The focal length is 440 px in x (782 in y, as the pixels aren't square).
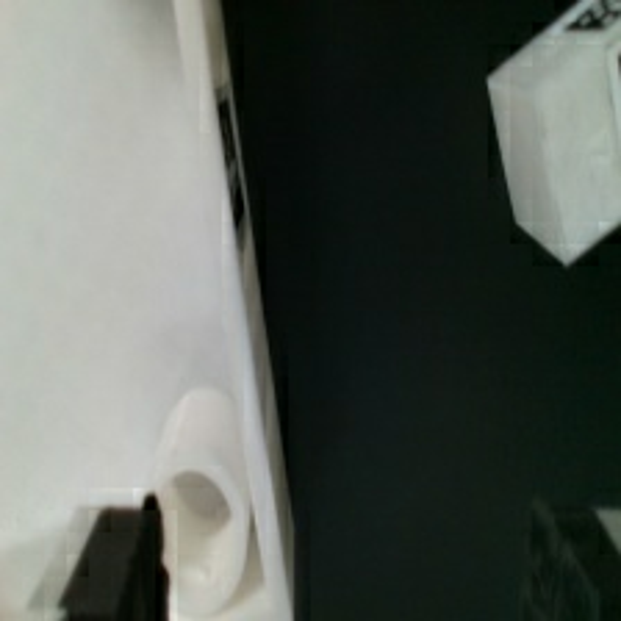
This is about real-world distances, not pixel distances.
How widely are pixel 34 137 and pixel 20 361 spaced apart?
4.3 cm

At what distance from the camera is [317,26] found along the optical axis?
134 mm

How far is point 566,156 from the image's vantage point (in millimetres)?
120

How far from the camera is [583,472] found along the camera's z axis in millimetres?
166

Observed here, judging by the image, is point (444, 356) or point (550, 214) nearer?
point (550, 214)

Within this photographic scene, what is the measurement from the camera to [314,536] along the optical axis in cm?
16.7

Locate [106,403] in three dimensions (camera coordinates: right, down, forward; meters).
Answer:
(-0.071, 0.019, 0.149)

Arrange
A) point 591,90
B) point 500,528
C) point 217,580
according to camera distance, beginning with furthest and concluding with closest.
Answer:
point 500,528 → point 217,580 → point 591,90

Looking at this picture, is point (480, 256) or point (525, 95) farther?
point (480, 256)

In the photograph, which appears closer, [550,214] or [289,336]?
[550,214]

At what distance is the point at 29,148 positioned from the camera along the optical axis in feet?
0.436

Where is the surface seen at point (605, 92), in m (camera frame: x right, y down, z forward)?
(0.078, -0.032, 0.117)

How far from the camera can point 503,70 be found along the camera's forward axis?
0.137 meters

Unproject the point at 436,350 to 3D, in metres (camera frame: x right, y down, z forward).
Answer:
(0.043, 0.009, 0.155)

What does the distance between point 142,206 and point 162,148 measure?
0.012 meters

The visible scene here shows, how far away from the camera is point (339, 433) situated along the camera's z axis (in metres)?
0.160

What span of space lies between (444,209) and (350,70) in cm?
4.1

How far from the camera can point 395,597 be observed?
0.570 ft

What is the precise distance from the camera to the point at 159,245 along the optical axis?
14.1cm

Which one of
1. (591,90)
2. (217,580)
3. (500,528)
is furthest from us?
(500,528)

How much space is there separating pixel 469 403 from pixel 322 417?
5.3 cm

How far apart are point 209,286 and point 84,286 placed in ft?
0.130
